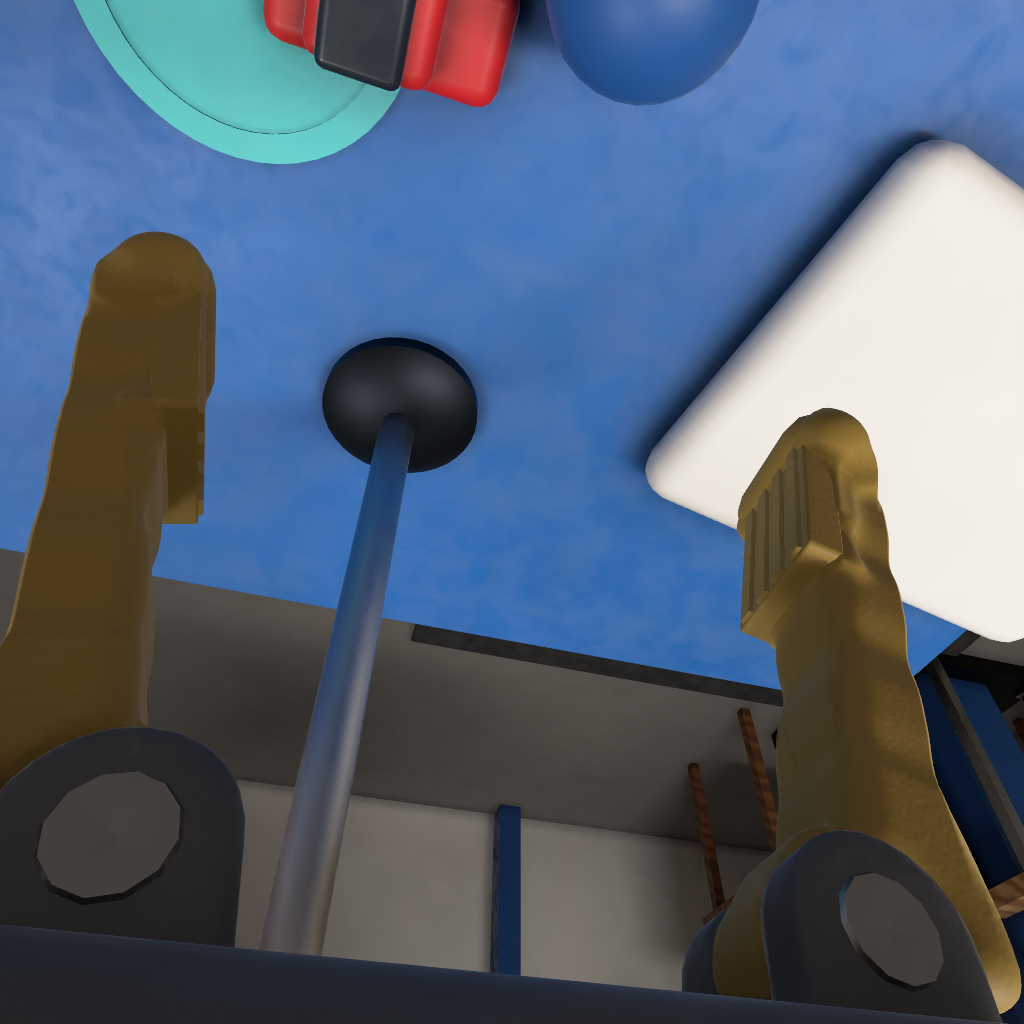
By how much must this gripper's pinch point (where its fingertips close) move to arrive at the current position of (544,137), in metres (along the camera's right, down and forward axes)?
(0.021, -0.205, 0.310)

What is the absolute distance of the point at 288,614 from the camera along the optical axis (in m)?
1.99

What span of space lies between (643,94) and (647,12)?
36 mm

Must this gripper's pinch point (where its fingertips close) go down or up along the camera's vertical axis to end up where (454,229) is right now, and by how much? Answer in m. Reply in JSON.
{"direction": "up", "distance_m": 0.165}

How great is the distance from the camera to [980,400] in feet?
1.68

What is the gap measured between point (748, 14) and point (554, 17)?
7.8cm

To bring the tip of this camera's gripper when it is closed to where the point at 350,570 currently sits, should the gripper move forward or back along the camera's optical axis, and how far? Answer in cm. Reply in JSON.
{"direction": "forward", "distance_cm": 30.1}

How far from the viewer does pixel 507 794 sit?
8.829 ft

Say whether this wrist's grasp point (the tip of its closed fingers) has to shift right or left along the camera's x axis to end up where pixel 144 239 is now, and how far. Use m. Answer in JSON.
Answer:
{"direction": "left", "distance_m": 0.053}

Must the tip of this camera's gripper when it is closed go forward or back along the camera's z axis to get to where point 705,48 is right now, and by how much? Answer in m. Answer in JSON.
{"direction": "forward", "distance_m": 0.157}

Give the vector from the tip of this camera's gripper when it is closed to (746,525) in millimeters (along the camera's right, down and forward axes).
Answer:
(45, 24, 5)

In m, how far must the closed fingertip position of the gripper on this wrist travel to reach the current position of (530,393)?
0.44

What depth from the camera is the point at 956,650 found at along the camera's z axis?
6.720 ft

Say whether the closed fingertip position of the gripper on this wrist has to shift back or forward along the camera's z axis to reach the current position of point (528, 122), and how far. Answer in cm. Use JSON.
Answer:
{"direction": "forward", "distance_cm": 30.4}

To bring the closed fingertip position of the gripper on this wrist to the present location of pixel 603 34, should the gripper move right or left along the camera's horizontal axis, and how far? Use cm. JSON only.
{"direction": "right", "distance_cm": 3.7}

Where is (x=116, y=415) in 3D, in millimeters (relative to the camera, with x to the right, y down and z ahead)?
(-47, -11, 87)

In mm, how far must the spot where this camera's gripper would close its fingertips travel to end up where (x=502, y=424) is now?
459

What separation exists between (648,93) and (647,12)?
35mm

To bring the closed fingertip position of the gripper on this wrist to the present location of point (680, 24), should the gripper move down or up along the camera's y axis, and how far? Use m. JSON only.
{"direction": "up", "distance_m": 0.164}

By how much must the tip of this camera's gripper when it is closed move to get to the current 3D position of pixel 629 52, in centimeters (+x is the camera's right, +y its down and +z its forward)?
(4.7, -16.1, 15.6)
